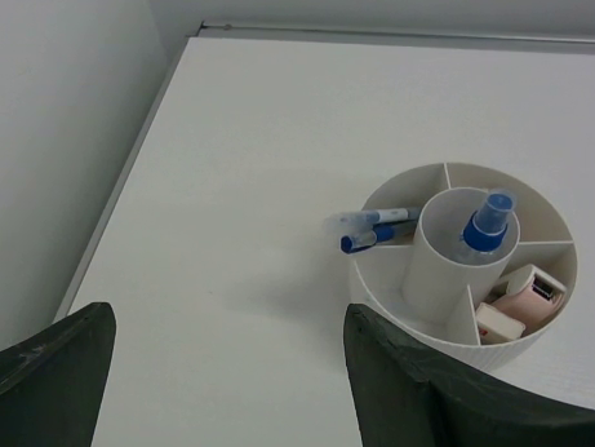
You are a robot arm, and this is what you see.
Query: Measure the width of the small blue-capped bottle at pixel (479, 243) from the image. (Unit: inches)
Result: Around 0.9 in
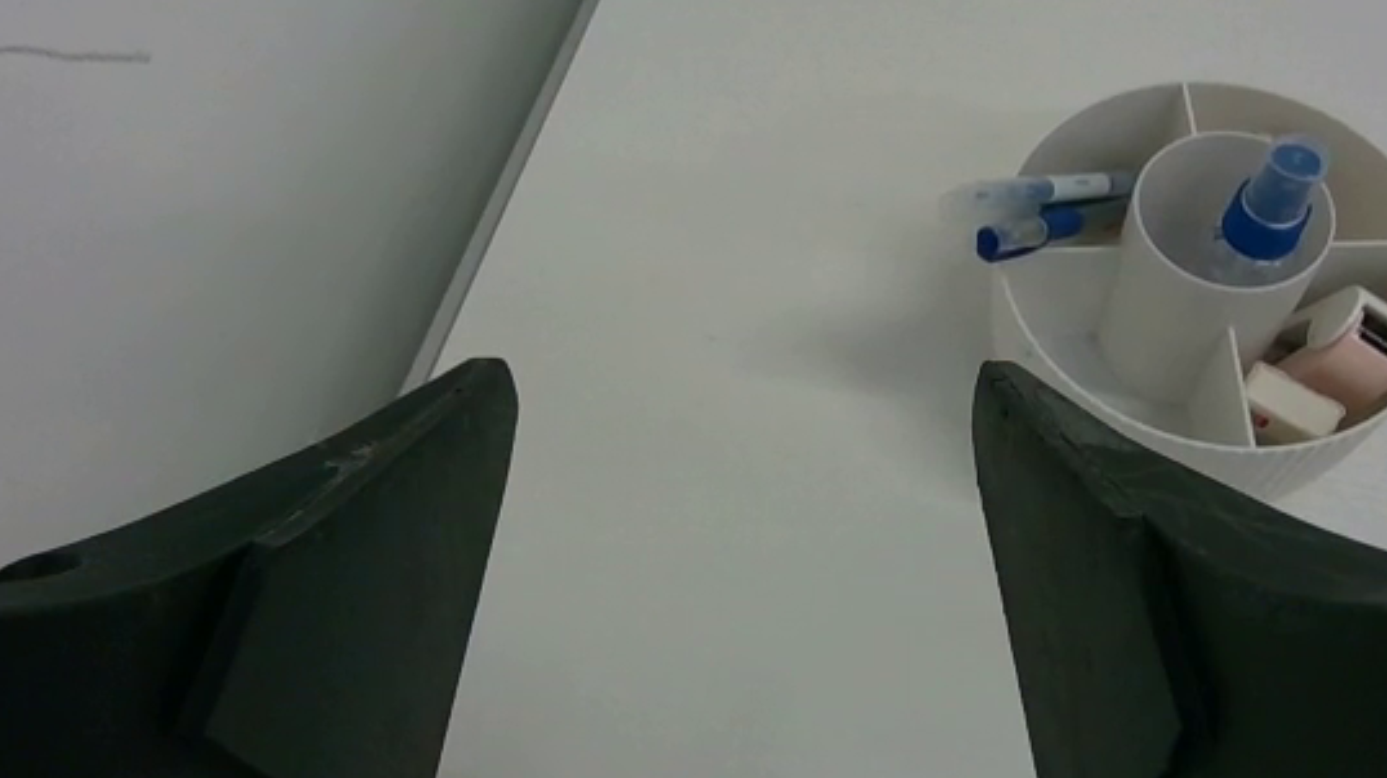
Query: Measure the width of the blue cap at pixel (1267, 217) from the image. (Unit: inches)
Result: Around 0.8 in
